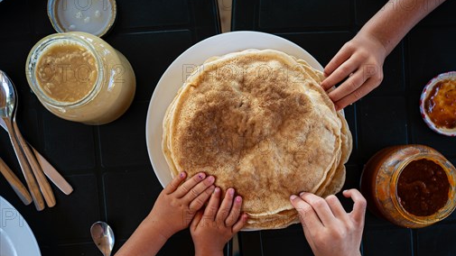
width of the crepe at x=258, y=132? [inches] About 9 inches
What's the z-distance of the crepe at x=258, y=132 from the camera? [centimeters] About 57 centimeters
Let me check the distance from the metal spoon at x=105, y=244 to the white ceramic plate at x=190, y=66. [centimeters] About 28 centimeters
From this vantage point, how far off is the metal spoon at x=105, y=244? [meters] About 0.67 meters
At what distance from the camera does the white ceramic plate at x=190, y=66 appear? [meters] About 0.62 meters
